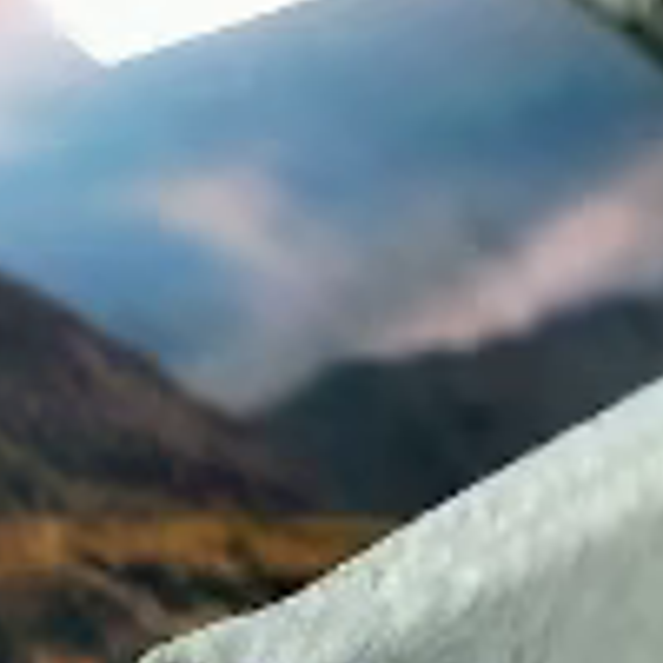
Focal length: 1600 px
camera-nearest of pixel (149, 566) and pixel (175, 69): Pixel (149, 566)
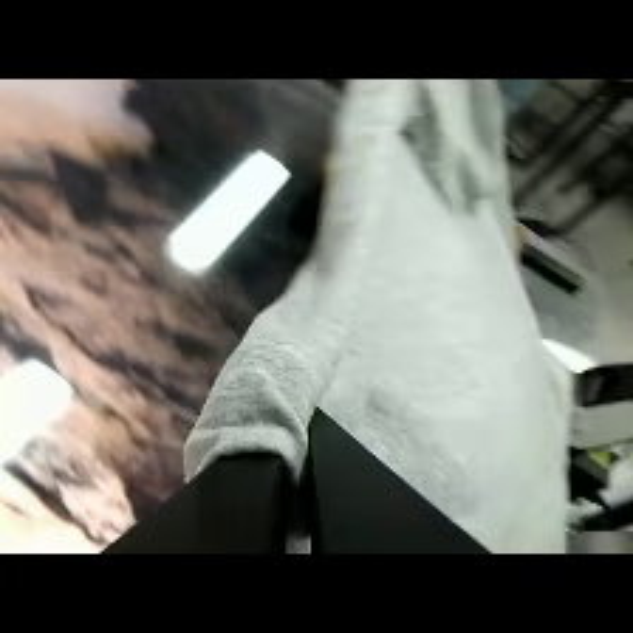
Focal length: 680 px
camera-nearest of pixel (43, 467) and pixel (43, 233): Pixel (43, 467)
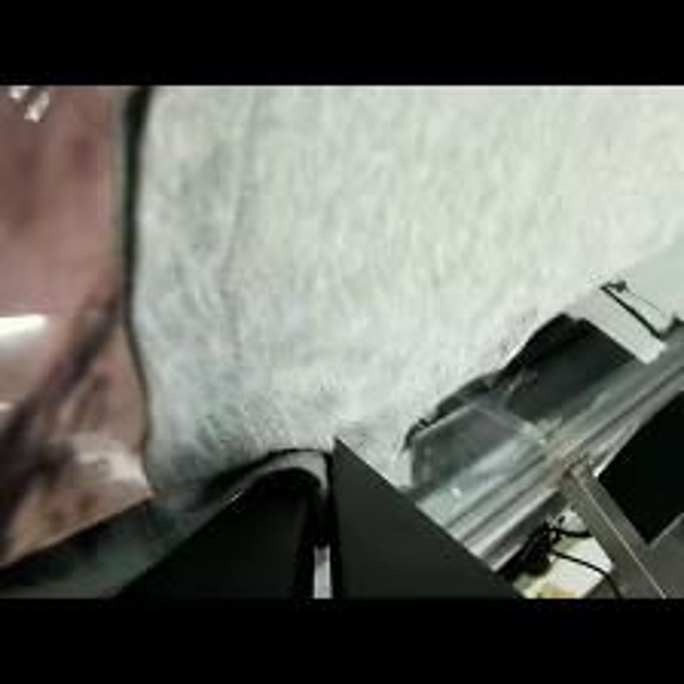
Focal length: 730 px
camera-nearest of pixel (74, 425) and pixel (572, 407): Pixel (74, 425)
